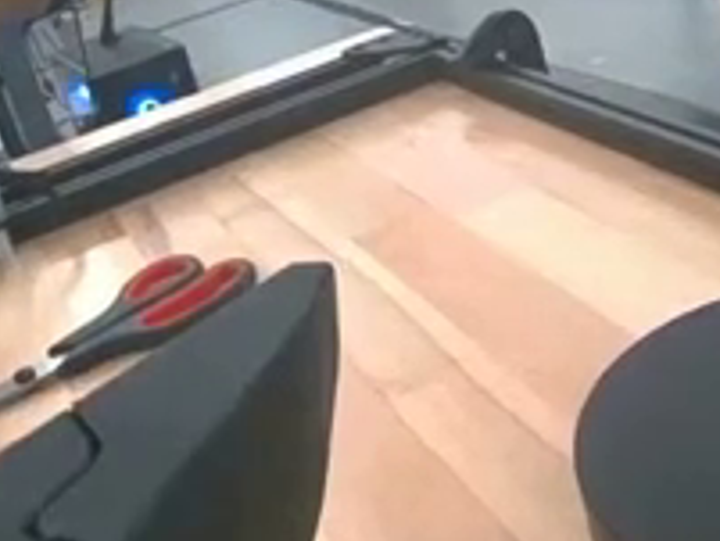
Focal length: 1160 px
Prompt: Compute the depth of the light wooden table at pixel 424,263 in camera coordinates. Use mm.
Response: 583

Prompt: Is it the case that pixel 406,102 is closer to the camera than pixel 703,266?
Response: nope

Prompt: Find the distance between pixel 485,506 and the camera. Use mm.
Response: 402

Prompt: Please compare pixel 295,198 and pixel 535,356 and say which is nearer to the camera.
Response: pixel 535,356

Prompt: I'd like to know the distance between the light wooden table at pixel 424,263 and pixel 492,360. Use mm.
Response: 109

